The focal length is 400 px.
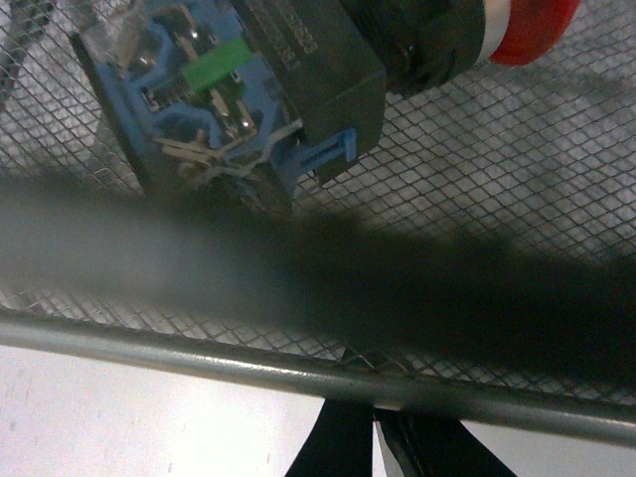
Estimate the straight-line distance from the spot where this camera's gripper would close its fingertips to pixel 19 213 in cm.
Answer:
14.5

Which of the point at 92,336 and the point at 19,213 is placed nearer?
the point at 92,336

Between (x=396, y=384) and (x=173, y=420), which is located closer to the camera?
(x=396, y=384)

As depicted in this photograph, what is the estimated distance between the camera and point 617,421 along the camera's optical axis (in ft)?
0.232

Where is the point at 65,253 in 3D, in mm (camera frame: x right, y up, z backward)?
(-97, -4, -150)

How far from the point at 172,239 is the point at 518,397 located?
128 millimetres

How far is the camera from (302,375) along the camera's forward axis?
2.87 inches

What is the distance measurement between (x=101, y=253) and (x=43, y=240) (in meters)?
0.025

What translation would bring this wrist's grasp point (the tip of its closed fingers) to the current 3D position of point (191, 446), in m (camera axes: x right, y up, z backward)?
(-0.054, -0.051, -0.042)

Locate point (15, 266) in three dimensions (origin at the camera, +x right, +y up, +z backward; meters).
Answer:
(-0.112, -0.009, -0.144)

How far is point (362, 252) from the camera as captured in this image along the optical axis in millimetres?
158

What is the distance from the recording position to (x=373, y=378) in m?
0.074

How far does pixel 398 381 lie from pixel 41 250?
14.5 centimetres

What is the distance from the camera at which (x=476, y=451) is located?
0.065 metres

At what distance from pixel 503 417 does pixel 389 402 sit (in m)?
0.021

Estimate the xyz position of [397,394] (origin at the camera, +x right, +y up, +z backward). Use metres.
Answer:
(0.015, -0.028, -0.072)

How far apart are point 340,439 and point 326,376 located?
0.011 metres

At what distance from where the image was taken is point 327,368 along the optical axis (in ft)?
0.245

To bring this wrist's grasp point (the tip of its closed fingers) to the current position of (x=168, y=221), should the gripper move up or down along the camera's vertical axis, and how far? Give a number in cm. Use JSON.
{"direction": "up", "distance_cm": 3.1}

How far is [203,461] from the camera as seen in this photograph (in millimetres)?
140

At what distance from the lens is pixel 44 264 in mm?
146

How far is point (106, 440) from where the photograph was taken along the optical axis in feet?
0.472

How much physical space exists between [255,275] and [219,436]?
0.196 feet

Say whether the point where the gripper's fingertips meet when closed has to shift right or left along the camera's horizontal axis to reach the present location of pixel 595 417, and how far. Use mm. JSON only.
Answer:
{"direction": "right", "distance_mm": 42}
